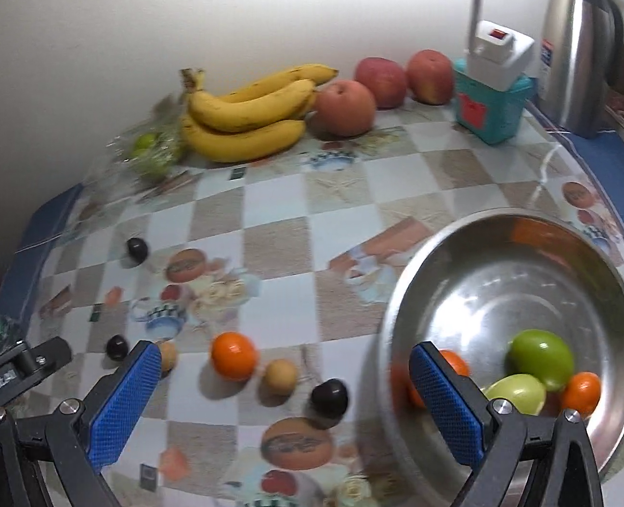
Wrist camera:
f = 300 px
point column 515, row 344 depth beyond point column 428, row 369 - 0.066 m
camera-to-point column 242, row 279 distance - 0.260 m
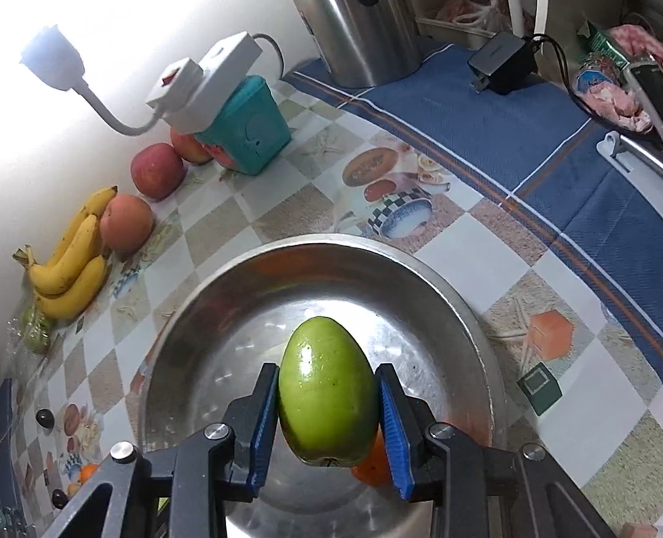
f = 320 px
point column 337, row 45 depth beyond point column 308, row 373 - 0.209 m
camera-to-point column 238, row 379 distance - 0.209 m
